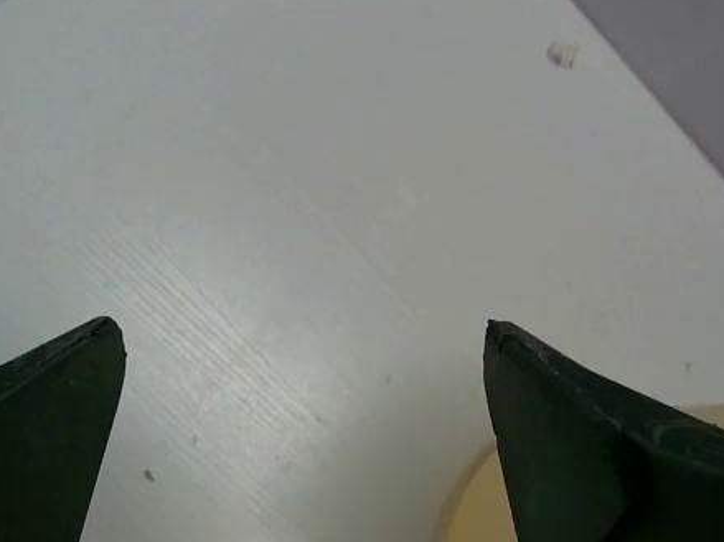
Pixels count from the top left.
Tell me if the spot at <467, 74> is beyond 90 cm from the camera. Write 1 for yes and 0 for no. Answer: 0
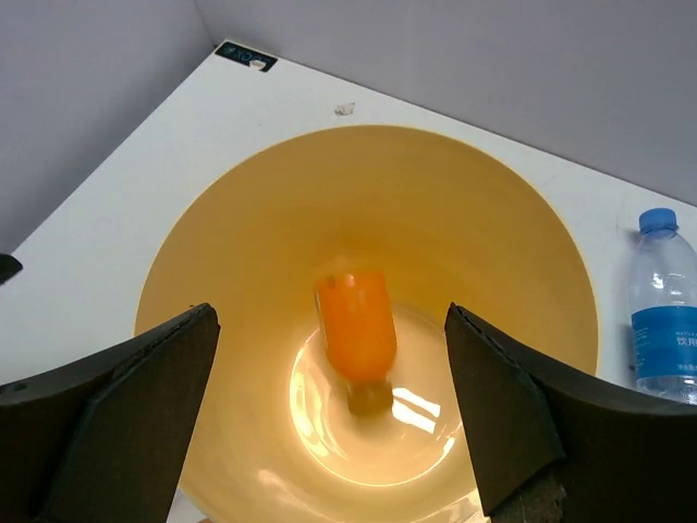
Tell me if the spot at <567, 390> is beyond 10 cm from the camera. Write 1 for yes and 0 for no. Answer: 0
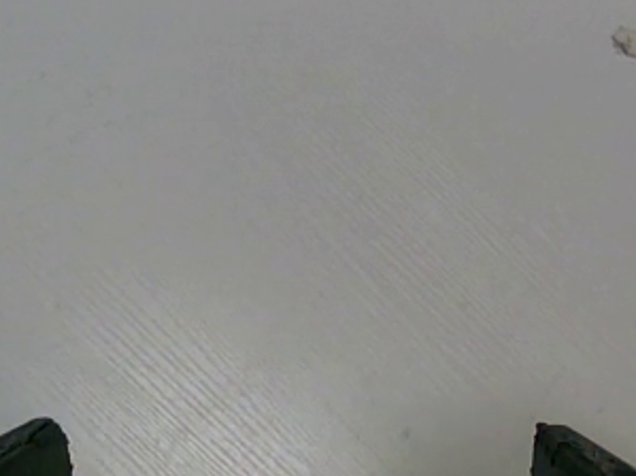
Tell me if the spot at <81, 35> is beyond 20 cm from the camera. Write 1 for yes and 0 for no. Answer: 1
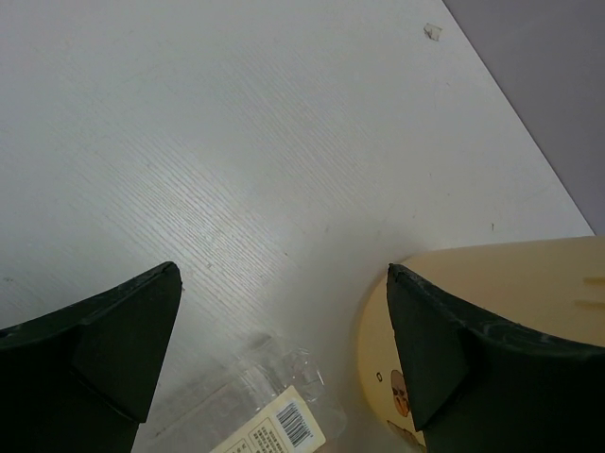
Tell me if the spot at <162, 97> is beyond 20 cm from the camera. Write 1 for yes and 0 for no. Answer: 1
